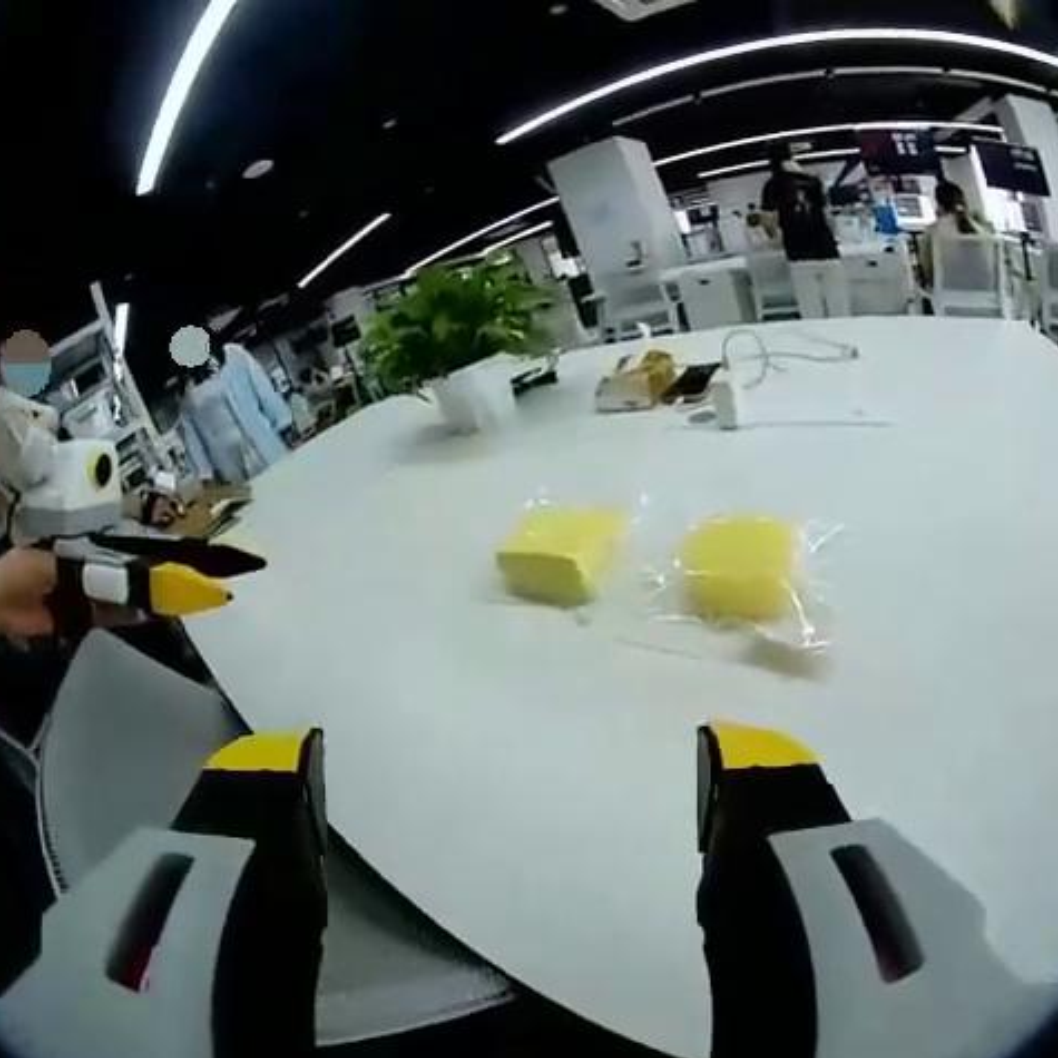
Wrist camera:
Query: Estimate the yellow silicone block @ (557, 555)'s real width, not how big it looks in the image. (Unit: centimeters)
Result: about 8.7 cm
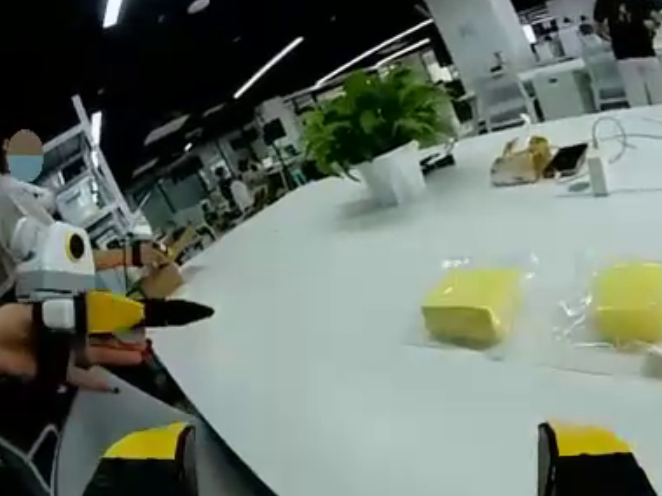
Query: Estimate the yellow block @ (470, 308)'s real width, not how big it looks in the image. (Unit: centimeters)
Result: about 9.8 cm
